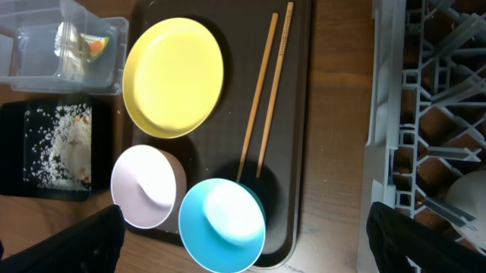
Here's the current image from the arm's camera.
(1) Going by the photo, to move the chopstick at (282, 53) to where the black tray at (206, 150) is, would you go right or left?
Solution: left
(2) In this photo, which way must the chopstick at (282, 53) travel vertically to reach the black tray at (206, 150): up or down?
Solution: down
(3) Would the gripper's fingertips be past the chopstick at (282, 53) after a 50 centimeters push forward? Reply YES or NO.
Solution: YES
